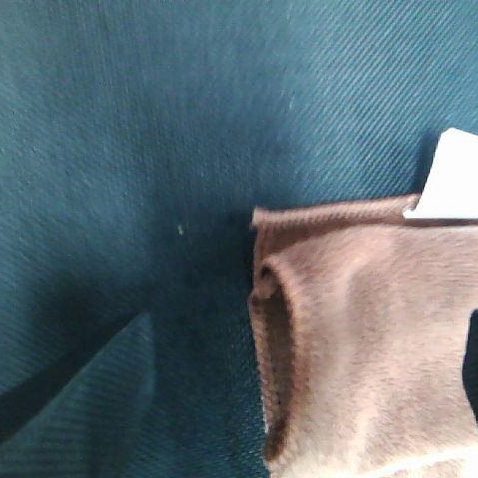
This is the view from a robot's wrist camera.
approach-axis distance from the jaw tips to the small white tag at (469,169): 7cm.
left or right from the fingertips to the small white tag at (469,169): Right.
